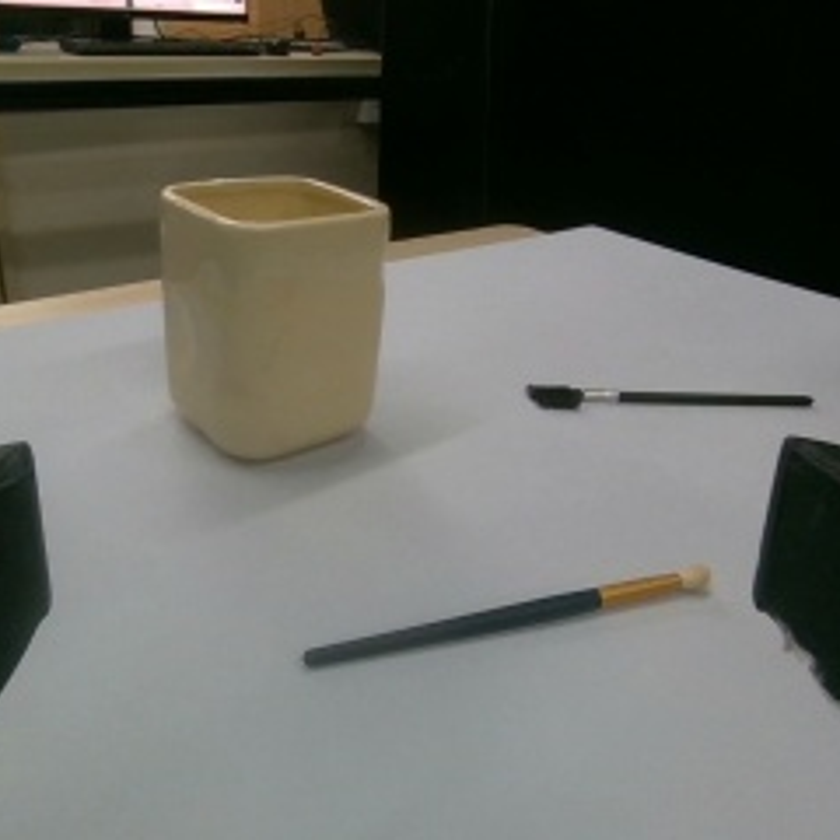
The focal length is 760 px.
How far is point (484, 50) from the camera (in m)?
1.477
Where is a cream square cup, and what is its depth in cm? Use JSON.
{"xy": [271, 239], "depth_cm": 29.0}
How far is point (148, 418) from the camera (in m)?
0.377
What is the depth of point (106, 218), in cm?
159.1
